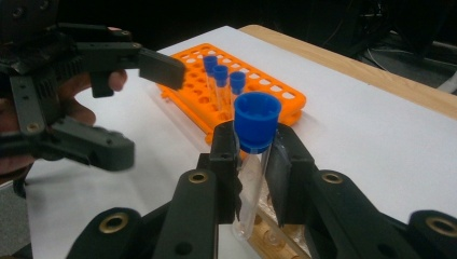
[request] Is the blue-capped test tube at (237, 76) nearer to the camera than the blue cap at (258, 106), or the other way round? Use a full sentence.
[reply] Comparing the blue cap at (258, 106) and the blue-capped test tube at (237, 76), the smaller distance from the camera belongs to the blue cap.
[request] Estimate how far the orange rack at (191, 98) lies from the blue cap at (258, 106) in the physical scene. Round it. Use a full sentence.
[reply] The vector from the blue cap at (258, 106) to the orange rack at (191, 98) has a length of 26 cm.
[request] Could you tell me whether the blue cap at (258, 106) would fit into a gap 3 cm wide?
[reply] yes
